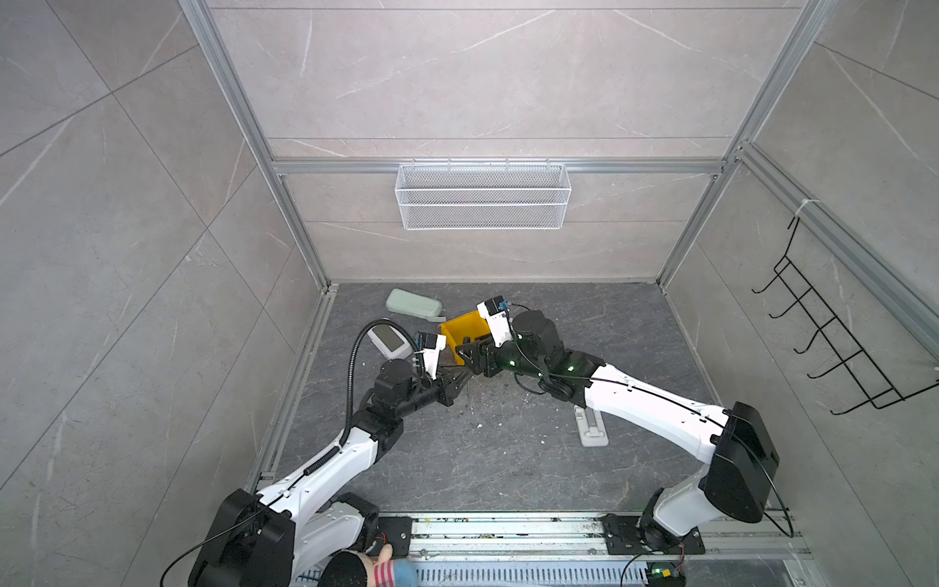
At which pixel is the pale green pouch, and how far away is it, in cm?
(416, 304), 113.1 cm
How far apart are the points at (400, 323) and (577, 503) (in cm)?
69.2
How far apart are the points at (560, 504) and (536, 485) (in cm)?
6.2
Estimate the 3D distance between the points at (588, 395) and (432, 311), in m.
0.65
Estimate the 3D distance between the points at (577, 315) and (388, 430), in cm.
74.0
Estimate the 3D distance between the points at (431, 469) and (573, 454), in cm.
34.4
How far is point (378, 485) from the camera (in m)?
0.82
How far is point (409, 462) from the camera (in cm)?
84.8
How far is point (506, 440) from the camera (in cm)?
88.4
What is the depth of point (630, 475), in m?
0.83
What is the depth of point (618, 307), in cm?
117.2
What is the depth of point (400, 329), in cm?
67.3
